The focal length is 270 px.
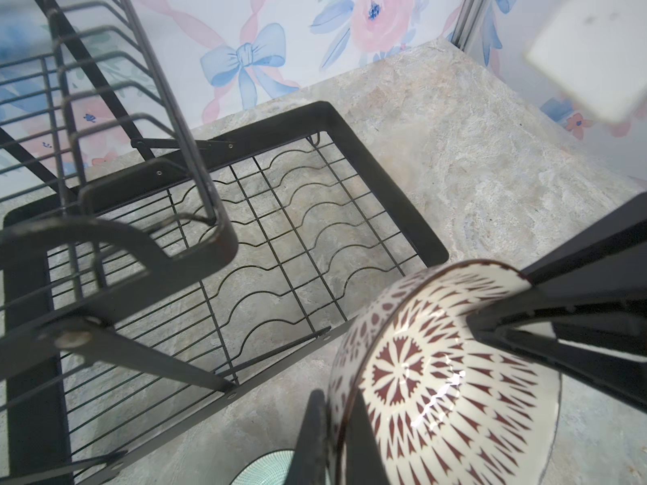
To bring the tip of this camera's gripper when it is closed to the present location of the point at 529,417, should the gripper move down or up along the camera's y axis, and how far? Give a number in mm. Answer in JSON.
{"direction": "down", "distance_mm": 26}

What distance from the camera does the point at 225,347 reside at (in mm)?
311

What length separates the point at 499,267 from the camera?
10.3cm

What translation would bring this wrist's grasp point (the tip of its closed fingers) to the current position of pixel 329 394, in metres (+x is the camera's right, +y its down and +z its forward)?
(-0.001, -0.006, -0.004)

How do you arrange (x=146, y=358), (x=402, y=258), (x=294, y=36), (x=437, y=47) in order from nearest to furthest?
(x=146, y=358), (x=402, y=258), (x=294, y=36), (x=437, y=47)

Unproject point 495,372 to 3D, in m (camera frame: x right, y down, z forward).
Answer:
(0.089, 0.063, 0.135)

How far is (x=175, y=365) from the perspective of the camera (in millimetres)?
140

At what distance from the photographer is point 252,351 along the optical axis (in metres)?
0.311

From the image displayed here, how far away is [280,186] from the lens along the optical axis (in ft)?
1.359

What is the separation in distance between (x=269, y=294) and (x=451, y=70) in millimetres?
565

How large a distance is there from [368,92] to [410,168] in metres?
0.188

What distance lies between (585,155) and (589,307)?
545 mm

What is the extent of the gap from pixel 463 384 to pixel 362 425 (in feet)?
0.319

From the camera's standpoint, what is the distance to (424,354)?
0.141 m

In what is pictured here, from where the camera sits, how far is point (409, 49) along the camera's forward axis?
59.6 centimetres

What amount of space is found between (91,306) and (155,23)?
16.77 inches

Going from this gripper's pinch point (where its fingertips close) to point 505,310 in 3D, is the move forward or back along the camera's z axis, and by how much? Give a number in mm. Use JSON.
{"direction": "forward", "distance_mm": 19}

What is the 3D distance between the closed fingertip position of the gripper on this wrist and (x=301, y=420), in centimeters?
22.6

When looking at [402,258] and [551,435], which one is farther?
[402,258]

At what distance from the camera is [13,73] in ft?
1.094

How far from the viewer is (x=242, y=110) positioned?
19.67 inches

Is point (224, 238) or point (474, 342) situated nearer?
point (224, 238)

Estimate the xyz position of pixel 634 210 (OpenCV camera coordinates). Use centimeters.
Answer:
(11.0, -1.1, 9.1)

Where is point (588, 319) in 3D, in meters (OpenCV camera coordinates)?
(0.090, 0.024, 0.088)

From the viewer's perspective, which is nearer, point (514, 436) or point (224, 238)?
point (224, 238)

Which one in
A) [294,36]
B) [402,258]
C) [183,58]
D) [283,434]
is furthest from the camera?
[294,36]

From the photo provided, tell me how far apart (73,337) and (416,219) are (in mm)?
291
